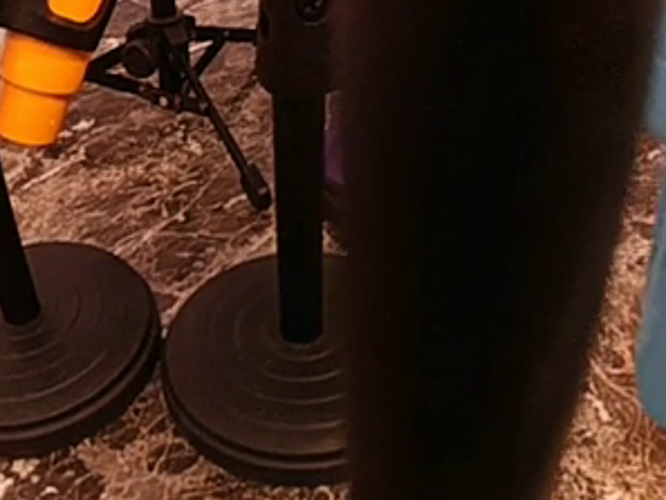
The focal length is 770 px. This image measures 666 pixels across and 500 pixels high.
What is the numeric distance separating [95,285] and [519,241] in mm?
307

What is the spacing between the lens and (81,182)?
1.333 ft

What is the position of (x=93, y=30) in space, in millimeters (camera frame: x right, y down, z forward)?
(-78, -72, 236)

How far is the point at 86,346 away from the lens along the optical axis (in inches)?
11.50

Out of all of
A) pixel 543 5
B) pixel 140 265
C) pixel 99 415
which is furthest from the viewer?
pixel 140 265

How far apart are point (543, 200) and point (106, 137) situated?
43.7 cm

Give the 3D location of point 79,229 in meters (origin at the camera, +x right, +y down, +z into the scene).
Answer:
(-0.127, -0.011, 0.374)

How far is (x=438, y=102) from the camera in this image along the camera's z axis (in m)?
0.03

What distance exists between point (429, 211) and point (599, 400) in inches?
11.21

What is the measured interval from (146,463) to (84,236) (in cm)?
14.3

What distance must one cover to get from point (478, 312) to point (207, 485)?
0.812 ft

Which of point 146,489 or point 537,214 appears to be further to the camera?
point 146,489

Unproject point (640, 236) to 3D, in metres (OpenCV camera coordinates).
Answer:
(0.158, -0.009, 0.375)

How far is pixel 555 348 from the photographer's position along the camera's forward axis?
3.6cm

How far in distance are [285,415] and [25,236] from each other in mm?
187

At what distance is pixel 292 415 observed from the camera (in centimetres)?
26.6

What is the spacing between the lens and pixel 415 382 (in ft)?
0.12

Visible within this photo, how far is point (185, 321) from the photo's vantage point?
30.4 cm

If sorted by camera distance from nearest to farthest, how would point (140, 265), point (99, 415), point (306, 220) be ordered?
1. point (306, 220)
2. point (99, 415)
3. point (140, 265)

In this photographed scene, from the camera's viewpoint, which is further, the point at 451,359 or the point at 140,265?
the point at 140,265

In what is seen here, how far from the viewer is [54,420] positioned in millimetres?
268

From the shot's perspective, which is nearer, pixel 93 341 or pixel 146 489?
pixel 146 489

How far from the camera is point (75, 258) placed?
33.3 centimetres
